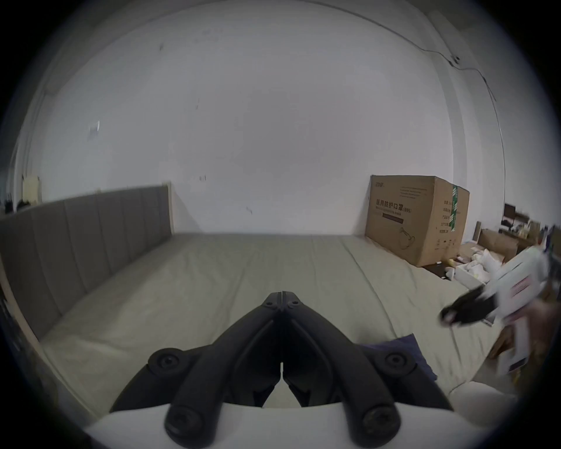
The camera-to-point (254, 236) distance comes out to 1.108 metres.
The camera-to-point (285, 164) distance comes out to 1.081 metres.
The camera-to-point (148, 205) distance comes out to 0.752 metres.
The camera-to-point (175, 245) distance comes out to 0.851 metres.
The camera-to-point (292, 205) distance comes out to 1.156 metres.
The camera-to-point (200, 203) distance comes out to 1.079 metres.
